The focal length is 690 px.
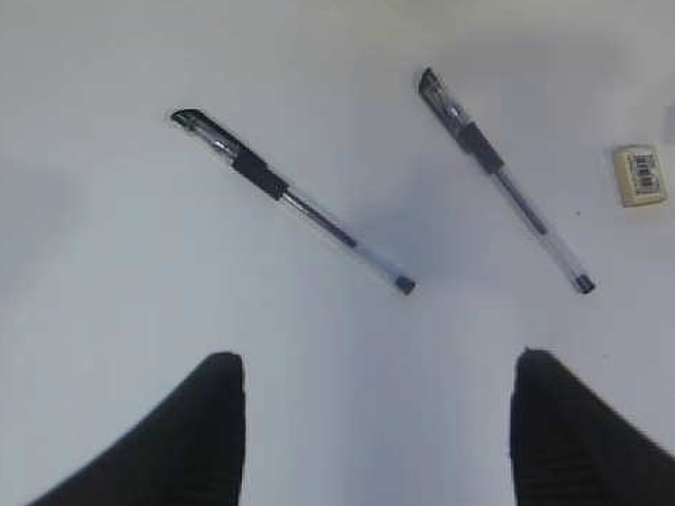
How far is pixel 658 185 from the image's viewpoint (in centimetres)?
38.1

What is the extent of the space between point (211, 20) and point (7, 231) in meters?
0.147

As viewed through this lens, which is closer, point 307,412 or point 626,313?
point 307,412

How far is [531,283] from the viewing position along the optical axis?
37.3cm

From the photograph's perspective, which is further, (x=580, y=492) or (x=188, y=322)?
(x=188, y=322)

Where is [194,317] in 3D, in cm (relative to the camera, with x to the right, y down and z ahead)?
(-6.9, 3.1, 34.3)

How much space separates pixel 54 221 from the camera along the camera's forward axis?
340 millimetres

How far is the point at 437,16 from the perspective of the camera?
1.278 feet

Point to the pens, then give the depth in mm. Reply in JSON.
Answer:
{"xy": [290, 198], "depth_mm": 357}

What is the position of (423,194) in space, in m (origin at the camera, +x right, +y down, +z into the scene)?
(0.046, -0.032, 0.371)

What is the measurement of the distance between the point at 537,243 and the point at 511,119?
0.072m

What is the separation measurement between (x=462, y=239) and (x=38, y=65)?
0.232m

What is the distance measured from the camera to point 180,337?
13.40 inches

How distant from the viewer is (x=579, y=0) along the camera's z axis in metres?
0.406

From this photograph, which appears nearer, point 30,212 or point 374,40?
point 30,212

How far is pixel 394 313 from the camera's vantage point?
1.175 ft

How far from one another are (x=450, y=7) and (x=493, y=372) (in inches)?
8.10

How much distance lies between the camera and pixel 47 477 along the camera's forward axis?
1.058 feet
